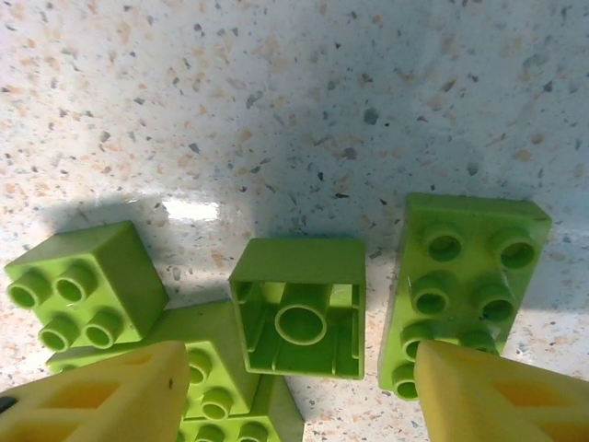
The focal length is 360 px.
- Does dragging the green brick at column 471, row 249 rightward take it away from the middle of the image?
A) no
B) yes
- B)
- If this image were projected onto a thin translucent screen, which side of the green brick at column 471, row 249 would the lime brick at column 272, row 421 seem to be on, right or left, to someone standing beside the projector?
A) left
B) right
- A)
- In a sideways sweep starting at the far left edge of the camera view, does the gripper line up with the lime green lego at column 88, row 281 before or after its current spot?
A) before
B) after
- A)
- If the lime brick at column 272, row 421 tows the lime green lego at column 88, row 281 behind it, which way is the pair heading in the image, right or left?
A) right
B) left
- A)
